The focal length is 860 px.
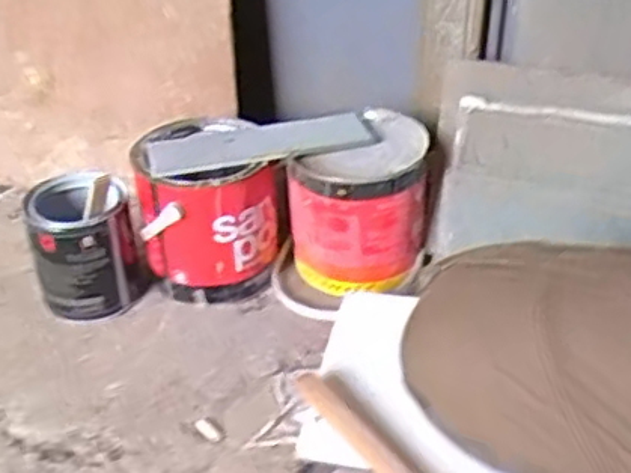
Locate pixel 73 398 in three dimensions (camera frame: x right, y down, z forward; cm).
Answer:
(-23.5, 15.7, 83.9)

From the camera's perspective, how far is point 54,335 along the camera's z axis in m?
0.909

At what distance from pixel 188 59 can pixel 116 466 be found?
505 millimetres

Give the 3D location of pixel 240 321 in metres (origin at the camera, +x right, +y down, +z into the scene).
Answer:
(-0.082, 0.093, 0.943)

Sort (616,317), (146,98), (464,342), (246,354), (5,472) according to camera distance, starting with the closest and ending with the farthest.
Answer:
(616,317) < (464,342) < (5,472) < (246,354) < (146,98)

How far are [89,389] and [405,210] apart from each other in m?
0.372

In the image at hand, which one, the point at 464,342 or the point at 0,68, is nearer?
the point at 464,342

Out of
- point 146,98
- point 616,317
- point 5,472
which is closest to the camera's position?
point 616,317

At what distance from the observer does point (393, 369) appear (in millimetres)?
797

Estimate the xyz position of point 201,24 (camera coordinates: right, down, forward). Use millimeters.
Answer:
(-137, -253, 1030)

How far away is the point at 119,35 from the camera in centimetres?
107.1

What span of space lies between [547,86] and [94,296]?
54.5 cm

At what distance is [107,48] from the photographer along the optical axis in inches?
42.32

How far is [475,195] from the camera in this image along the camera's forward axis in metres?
0.939

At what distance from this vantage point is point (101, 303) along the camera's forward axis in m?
0.926

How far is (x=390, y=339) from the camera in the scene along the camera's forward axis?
2.743ft

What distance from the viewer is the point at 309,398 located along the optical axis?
0.767 m

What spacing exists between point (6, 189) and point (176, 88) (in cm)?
29.6

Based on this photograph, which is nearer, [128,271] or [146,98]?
[128,271]

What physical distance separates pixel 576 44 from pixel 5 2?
649mm

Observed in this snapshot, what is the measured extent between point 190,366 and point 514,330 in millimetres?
464

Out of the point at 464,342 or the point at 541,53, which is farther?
the point at 541,53

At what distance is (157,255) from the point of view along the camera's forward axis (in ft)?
3.060
